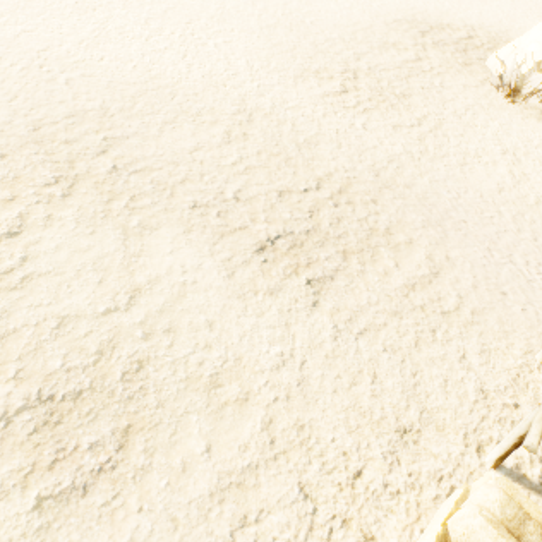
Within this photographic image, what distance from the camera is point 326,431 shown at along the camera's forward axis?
5201 mm

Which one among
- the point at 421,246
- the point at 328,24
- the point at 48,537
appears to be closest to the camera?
the point at 48,537

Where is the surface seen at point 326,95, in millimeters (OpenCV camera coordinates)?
(1079, -3481, 10718)

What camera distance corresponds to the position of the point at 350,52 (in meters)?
12.8

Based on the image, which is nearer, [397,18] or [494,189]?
[494,189]

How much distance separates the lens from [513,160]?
1053 cm

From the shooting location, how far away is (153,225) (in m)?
6.67

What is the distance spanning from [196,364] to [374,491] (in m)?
1.96

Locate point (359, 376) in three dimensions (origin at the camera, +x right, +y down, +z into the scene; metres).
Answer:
(0.90, 1.07, 5.77)

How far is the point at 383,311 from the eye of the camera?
658cm

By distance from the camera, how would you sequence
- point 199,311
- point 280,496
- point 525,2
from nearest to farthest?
point 280,496
point 199,311
point 525,2

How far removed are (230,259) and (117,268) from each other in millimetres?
1343

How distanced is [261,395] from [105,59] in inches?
284

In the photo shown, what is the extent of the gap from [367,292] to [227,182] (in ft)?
8.33

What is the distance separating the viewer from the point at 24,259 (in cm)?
576

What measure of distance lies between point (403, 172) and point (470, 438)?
192 inches

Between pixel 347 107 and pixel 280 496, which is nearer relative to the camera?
pixel 280 496

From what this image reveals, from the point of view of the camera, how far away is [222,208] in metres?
7.26

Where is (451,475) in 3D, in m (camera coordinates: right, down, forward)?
(1.64, 1.86, 5.20)

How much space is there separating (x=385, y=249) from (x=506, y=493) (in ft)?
12.5

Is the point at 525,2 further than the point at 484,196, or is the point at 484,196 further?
the point at 525,2

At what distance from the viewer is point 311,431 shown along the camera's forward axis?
16.9 ft

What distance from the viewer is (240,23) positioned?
12.6 m
